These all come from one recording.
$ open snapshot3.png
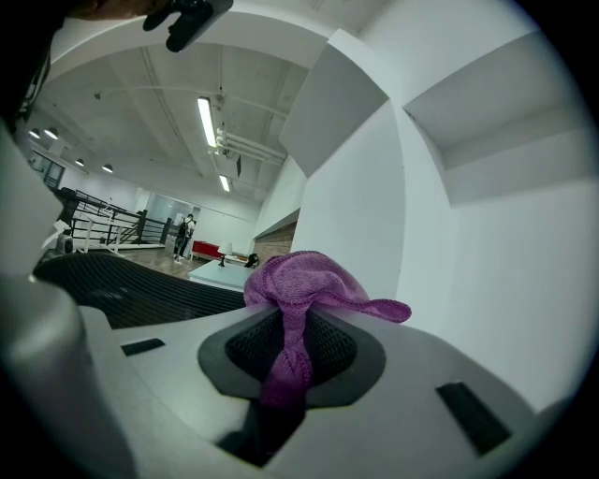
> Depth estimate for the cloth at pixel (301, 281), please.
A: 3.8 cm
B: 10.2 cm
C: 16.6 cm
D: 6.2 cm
B
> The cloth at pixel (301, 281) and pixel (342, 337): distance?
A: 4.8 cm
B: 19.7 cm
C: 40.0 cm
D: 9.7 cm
A
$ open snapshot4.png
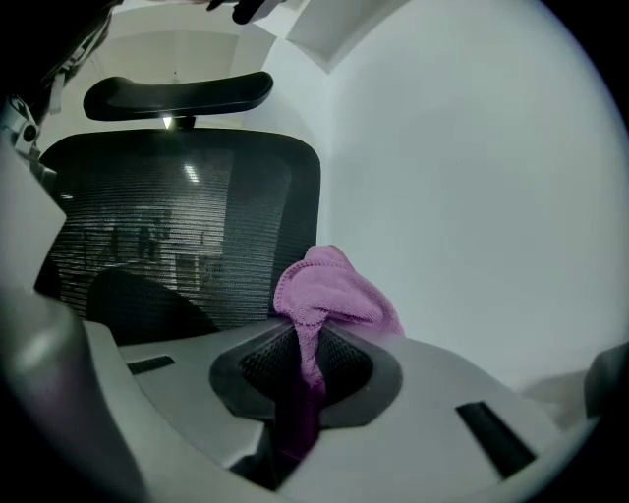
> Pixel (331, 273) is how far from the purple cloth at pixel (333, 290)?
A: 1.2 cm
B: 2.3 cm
A
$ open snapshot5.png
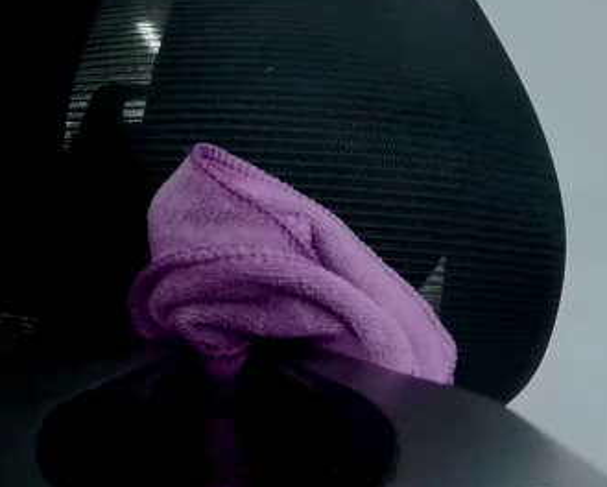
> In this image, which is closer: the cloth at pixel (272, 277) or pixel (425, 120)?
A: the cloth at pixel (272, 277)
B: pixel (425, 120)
A
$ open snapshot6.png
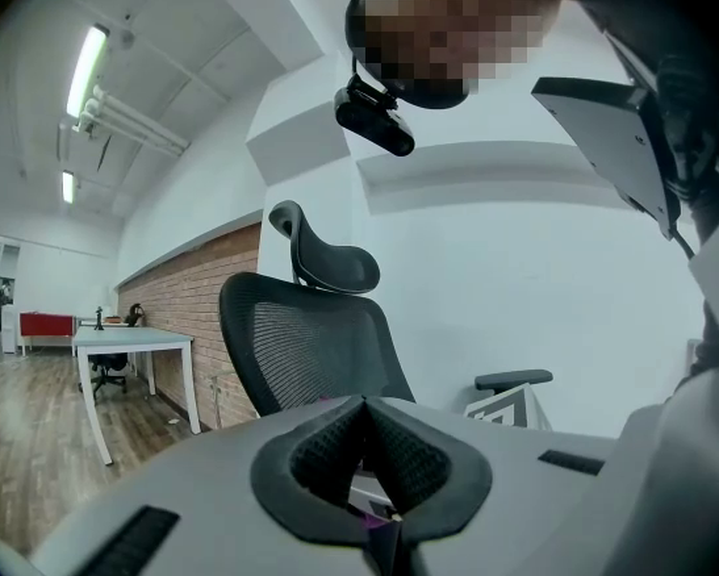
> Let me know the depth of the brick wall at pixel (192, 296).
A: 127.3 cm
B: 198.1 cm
A
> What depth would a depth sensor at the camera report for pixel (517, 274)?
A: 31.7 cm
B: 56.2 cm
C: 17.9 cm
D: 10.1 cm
B
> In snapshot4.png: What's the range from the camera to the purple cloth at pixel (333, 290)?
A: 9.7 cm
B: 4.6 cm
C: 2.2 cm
A
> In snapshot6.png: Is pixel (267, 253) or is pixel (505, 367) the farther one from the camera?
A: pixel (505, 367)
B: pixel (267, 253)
B
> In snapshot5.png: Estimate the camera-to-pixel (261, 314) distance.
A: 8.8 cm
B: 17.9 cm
A
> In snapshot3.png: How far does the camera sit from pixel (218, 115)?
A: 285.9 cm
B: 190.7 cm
B
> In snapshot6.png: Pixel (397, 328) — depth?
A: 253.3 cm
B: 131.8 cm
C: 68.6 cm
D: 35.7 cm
C
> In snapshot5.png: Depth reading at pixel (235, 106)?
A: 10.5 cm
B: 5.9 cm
A
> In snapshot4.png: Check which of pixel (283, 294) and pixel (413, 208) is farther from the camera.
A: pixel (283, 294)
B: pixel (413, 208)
B
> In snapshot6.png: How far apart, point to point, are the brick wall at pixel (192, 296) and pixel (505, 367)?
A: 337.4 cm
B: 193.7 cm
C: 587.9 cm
B
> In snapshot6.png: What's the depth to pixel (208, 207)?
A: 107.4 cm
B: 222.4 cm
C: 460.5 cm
A
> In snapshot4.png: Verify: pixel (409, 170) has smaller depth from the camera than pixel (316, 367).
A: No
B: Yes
A
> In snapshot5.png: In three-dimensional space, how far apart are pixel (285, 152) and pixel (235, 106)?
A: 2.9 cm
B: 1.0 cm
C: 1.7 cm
A
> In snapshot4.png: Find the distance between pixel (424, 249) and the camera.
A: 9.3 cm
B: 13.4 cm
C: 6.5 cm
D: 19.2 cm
B
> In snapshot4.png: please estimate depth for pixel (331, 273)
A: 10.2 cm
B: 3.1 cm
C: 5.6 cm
A
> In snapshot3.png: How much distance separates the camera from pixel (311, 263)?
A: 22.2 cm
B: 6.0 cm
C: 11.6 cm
C
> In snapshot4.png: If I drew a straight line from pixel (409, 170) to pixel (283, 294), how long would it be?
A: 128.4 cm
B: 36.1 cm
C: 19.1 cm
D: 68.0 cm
C
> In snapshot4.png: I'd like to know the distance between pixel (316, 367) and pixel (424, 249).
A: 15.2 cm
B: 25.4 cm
A
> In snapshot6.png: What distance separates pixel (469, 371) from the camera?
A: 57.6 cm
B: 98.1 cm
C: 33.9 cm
A
